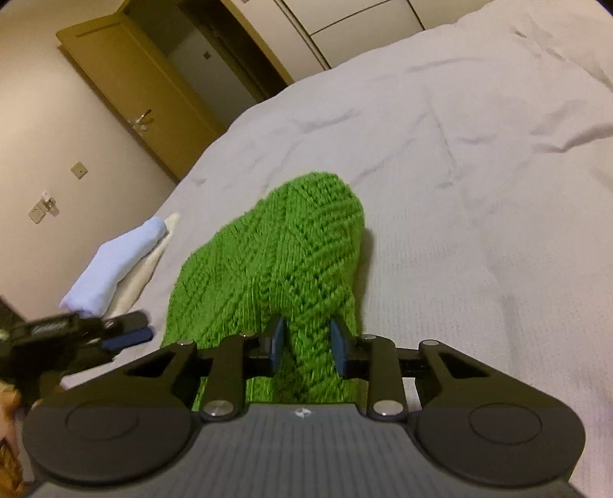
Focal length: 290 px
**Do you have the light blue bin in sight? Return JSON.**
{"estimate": false}

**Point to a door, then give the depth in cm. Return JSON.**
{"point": [127, 91], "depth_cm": 149.8}

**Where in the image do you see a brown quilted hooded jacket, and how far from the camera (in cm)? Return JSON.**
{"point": null, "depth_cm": null}

